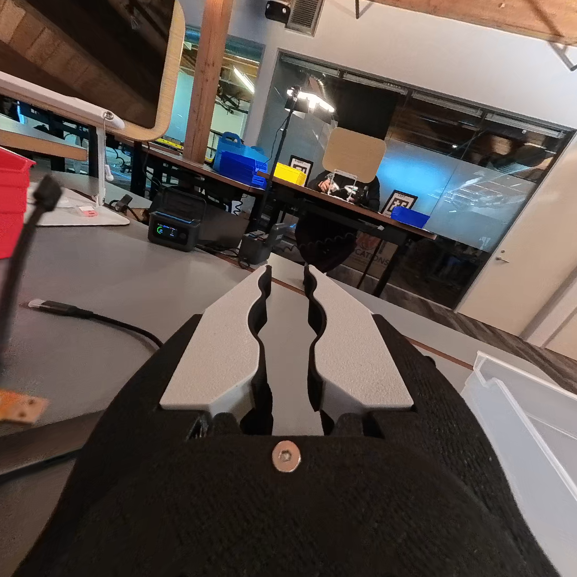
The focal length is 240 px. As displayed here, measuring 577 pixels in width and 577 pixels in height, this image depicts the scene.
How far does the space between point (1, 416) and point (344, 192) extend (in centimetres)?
171.1

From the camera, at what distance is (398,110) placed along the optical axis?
3172 millimetres

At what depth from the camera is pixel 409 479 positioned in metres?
0.047

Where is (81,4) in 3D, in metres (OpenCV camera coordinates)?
(-0.293, -0.404, 0.344)

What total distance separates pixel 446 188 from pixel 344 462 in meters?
4.057

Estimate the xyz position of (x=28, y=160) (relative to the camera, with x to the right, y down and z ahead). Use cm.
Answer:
(-25.4, -12.5, 23.7)

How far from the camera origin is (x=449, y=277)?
354.4 cm

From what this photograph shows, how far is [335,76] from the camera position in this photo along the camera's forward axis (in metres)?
3.269

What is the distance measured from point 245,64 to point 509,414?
486.9 centimetres

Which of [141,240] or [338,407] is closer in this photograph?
[338,407]

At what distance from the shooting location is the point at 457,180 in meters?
3.175

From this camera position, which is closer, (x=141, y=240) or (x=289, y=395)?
(x=289, y=395)

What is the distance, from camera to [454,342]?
1.553 ft

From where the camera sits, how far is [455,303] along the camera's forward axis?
3.574 meters

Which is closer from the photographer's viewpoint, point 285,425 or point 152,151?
point 285,425

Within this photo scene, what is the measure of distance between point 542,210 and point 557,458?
4.249 metres

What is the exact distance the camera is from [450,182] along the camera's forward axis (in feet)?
10.514

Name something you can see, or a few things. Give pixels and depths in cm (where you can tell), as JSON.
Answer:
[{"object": "red bin", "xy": [12, 199], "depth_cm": 23.3}, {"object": "clear plastic bin", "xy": [515, 421]}]
